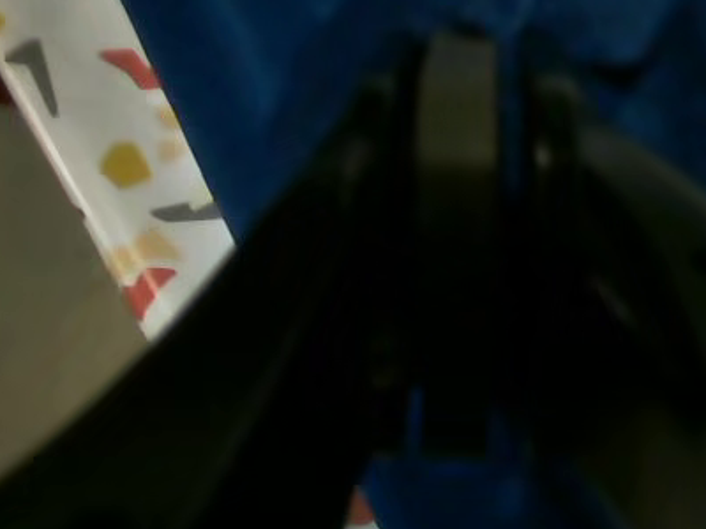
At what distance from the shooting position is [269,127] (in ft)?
0.767

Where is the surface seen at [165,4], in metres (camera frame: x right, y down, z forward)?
(-0.047, -0.067, 0.251)

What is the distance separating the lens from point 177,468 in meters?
0.065

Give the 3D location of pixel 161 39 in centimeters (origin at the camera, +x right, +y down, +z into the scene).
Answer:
(-4.7, -5.7, 25.0)

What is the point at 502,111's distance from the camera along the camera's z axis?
0.099 meters

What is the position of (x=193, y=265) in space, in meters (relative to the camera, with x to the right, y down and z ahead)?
(-0.036, 0.000, 0.237)

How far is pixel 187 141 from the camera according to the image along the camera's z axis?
0.804ft

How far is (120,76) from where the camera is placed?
253mm

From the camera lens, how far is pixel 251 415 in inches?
2.73

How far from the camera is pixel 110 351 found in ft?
4.221

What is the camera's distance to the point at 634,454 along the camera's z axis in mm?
84

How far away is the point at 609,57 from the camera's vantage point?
0.600ft
